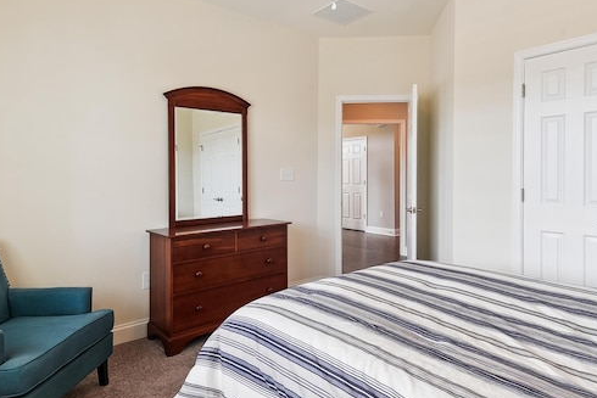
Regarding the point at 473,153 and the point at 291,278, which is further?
the point at 291,278

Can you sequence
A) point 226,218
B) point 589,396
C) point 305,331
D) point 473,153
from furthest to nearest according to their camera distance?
point 226,218 > point 473,153 > point 305,331 > point 589,396

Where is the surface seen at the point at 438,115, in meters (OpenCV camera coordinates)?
(1.39, -0.84, 3.53)

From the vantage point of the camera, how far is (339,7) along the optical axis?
3023 mm

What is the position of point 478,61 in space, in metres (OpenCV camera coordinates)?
(1.43, -1.09, 2.78)

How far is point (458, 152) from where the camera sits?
2.95 m

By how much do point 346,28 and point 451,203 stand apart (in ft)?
6.80

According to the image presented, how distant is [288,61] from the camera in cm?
375

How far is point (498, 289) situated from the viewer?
1542 millimetres

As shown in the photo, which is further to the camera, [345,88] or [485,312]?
[345,88]

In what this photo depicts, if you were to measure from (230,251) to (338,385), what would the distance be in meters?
2.03

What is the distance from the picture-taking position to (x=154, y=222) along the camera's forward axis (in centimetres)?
304

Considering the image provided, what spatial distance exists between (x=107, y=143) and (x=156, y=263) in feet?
3.16

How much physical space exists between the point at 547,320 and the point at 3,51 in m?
3.23

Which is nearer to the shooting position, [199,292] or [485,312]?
[485,312]

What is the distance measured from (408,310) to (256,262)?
1.91 metres

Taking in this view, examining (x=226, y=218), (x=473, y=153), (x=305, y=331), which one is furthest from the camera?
(x=226, y=218)

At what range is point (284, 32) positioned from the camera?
3.69 m

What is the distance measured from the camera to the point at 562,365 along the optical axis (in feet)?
3.12

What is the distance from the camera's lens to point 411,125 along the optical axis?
3.47 m

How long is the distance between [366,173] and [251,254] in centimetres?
533

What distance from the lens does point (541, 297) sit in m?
1.44

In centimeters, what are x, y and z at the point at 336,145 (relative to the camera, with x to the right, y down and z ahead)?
(43, -60, 402)
